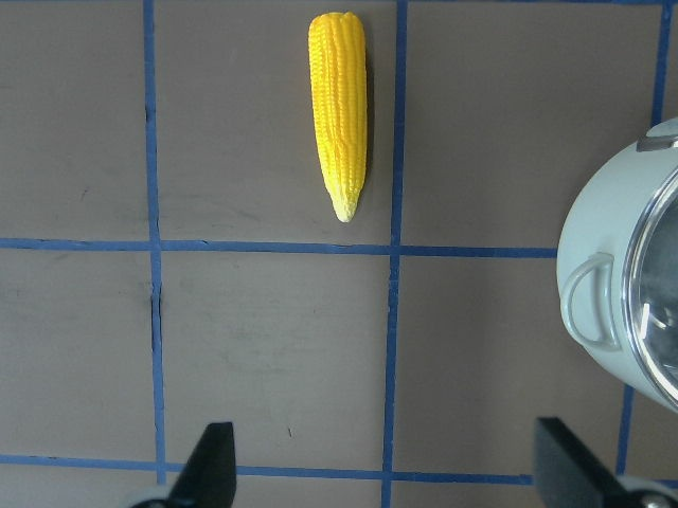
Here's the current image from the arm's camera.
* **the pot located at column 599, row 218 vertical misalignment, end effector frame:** up by 6.2 cm
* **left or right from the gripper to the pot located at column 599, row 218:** right
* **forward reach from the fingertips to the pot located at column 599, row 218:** 24.0 cm
